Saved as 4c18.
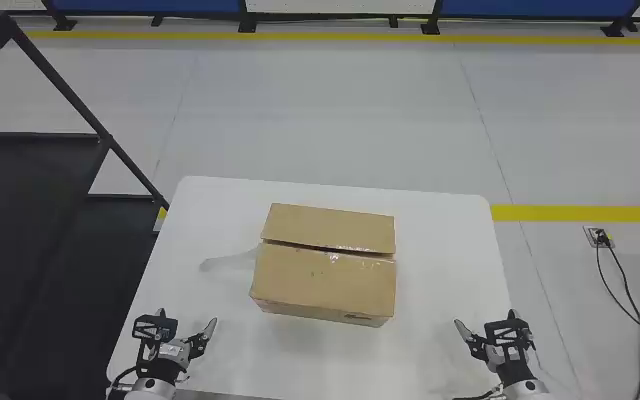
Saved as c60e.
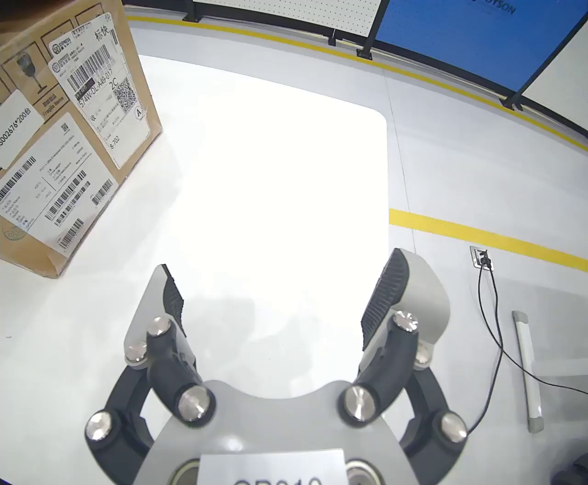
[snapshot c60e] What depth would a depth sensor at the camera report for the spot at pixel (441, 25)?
152.8 cm

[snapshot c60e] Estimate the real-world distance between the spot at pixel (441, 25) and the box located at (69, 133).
252.8 cm

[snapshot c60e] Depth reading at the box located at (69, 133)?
18.2 cm

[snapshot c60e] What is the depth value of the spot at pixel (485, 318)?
89.3 cm

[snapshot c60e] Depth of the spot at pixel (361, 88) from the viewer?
156.8 cm

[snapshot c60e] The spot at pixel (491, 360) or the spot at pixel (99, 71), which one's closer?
The spot at pixel (99, 71)

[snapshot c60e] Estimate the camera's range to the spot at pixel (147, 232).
24.1 cm

